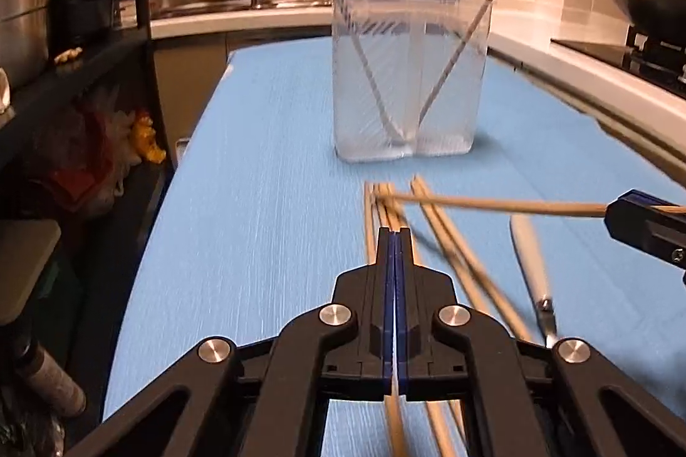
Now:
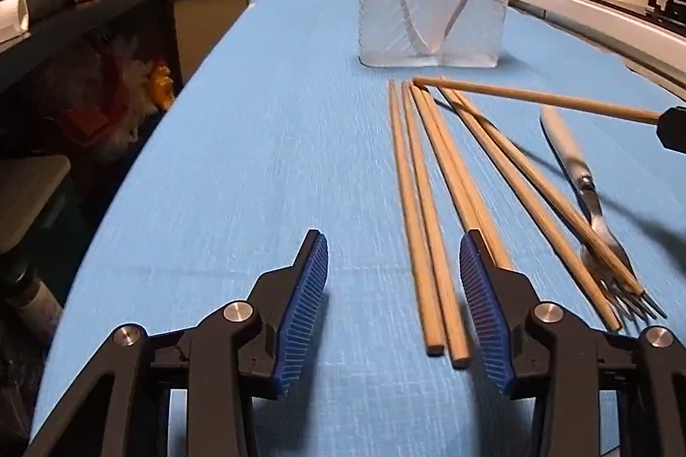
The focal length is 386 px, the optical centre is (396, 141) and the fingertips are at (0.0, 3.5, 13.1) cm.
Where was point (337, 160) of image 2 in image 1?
[317, 292]
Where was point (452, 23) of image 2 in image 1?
[426, 109]
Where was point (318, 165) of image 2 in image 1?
[300, 299]
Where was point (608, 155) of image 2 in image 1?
[572, 262]
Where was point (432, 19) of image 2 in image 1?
[406, 104]
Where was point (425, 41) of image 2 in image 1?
[399, 129]
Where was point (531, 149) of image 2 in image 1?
[500, 272]
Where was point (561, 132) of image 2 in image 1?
[529, 246]
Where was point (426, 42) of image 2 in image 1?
[400, 130]
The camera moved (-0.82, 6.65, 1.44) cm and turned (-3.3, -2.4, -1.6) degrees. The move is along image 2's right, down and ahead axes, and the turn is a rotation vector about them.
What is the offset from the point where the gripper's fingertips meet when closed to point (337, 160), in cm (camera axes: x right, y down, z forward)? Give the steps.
In image 1: (317, 292)
Lens distortion: too large to triangulate
Depth: about 20.9 cm
Right of the camera = (x - centre x) * depth / focal length = (337 - 396) * 20.9 / 386 = -3.2 cm
Down from the camera = (y - centre y) * depth / focal length = (160 - 141) * 20.9 / 386 = 1.0 cm
From the fingertips = (right, down, depth) - fingertips = (-3.2, 1.0, 20.9) - (0.0, 3.5, 13.1) = (-3.2, -2.5, 7.8) cm
Is that point where the fingertips would close? no
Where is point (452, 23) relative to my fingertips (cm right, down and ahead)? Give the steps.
In image 1: (426, 109)
Lens distortion: too large to triangulate
Depth: about 34.9 cm
Right of the camera: about 5.3 cm
Down from the camera: about -11.2 cm
From the fingertips = (right, down, depth) - fingertips = (5.3, -11.2, 34.9) - (0.0, 3.5, 13.1) = (5.3, -14.7, 21.8) cm
Is that point where the fingertips would close? no
